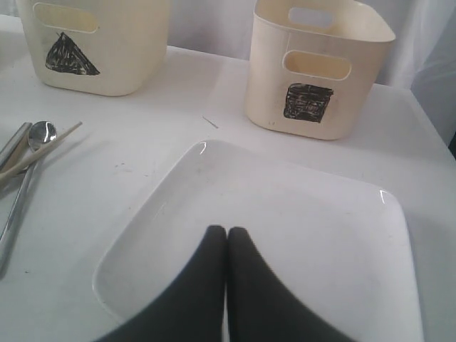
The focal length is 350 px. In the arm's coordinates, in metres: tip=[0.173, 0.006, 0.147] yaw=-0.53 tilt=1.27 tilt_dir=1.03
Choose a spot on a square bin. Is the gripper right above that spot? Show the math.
Square bin: at (313, 71)
Spot straight below the gripper: below the image
Gap right in the image ≈ 0.119 m
Gap up in the image ≈ 0.350 m
Image right, in the arm's axes = (cos(yaw), sin(yaw)) = (cos(-0.53), sin(-0.53)) = (0.863, -0.506)
Image up, in the arm's axes = (-sin(yaw), cos(yaw)) = (0.506, 0.863)
Move = gap right * image right + gap up * image up = 0.119 * (0.863, -0.506) + 0.350 * (0.506, 0.863) = (0.280, 0.242) m
New position = tip + move = (0.173, 0.006) + (0.280, 0.242) = (0.453, 0.248) m
Length of the move = sqrt(0.280^2 + 0.242^2) = 0.370 m
Lined up (within 0.02 m)? 0.370 >= 0.02, so no
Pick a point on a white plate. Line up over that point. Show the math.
White plate: at (299, 214)
Spot straight below the gripper: below the image
Gap right in the image ≈ 0.091 m
Gap up in the image ≈ 0.179 m
Image right, in the arm's axes = (cos(yaw), sin(yaw)) = (cos(-0.53), sin(-0.53)) = (0.863, -0.506)
Image up, in the arm's axes = (-sin(yaw), cos(yaw)) = (0.506, 0.863)
Move = gap right * image right + gap up * image up = 0.091 * (0.863, -0.506) + 0.179 * (0.506, 0.863) = (0.169, 0.108) m
New position = tip + move = (0.173, 0.006) + (0.169, 0.108) = (0.342, 0.114) m
Length of the move = sqrt(0.169^2 + 0.108^2) = 0.201 m
Lined up before moving (within 0.02 m)? 0.201 >= 0.02, so no
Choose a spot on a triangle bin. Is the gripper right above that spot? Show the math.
Triangle bin: at (100, 43)
Spot straight below the gripper: below the image
Gap right in the image ≈ -0.163 m
Gap up in the image ≈ 0.393 m
Image right, in the arm's axes = (cos(yaw), sin(yaw)) = (cos(-0.53), sin(-0.53)) = (0.863, -0.506)
Image up, in the arm's axes = (-sin(yaw), cos(yaw)) = (0.506, 0.863)
Move = gap right * image right + gap up * image up = -0.163 * (0.863, -0.506) + 0.393 * (0.506, 0.863) = (0.058, 0.422) m
New position = tip + move = (0.173, 0.006) + (0.058, 0.422) = (0.231, 0.428) m
Length of the move = sqrt(0.058^2 + 0.422^2) = 0.426 m
Lined up (within 0.02 m)? 0.426 >= 0.02, so no
